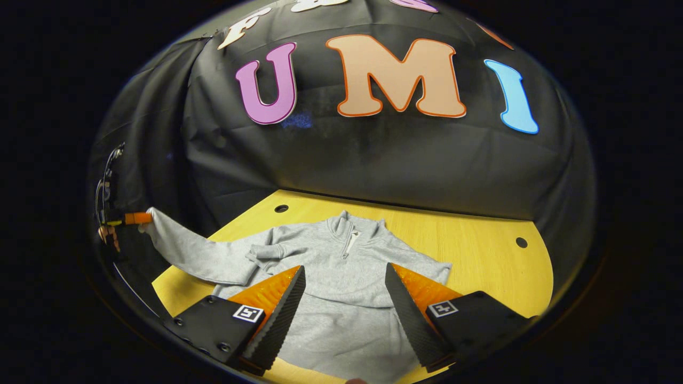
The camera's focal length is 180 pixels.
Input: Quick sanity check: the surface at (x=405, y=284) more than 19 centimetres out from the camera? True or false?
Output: False
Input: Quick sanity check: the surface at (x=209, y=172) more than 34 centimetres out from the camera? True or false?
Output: True
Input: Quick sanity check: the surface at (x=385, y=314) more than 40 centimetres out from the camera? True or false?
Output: False
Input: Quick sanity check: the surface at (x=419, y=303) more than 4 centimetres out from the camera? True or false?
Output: True
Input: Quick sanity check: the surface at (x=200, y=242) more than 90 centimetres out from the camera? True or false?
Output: False
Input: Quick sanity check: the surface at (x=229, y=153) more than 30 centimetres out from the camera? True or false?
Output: True
